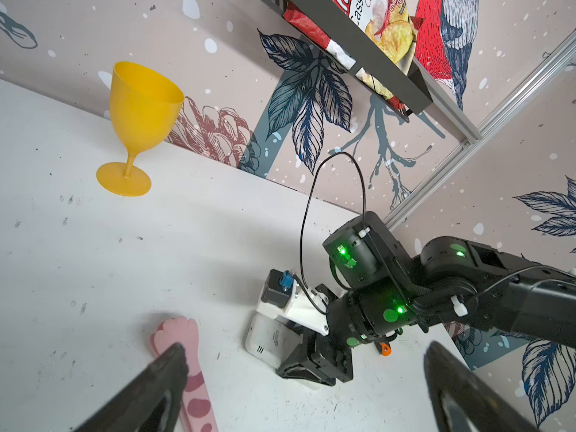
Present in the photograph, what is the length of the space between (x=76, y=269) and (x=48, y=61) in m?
0.383

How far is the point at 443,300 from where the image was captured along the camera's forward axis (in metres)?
0.220

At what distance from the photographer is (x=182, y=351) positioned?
0.314 ft

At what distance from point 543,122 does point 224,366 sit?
961 millimetres

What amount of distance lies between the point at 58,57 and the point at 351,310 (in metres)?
0.622

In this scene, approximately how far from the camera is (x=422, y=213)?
893 mm

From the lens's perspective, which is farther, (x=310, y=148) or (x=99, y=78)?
(x=310, y=148)

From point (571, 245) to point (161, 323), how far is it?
874mm

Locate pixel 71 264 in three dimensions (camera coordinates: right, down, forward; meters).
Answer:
(-0.252, 0.053, 0.307)

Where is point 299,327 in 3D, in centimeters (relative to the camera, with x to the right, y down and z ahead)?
(2.0, 16.1, 38.5)

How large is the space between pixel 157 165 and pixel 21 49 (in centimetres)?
26.3

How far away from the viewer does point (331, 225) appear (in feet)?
2.345

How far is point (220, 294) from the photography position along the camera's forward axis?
385 millimetres

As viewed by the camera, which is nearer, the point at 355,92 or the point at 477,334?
the point at 355,92

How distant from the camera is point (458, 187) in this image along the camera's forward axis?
2.623 ft

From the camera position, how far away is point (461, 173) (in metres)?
0.804

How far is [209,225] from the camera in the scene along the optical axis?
1.514 feet

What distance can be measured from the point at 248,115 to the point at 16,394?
1.779 ft

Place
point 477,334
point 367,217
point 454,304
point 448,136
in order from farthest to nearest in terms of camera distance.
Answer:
point 448,136, point 477,334, point 367,217, point 454,304

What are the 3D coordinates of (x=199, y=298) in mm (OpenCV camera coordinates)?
(-124, 110, 363)

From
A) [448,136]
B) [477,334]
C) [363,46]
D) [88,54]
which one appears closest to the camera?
[363,46]

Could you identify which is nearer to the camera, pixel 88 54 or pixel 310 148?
pixel 88 54

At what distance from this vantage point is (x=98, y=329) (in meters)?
0.281
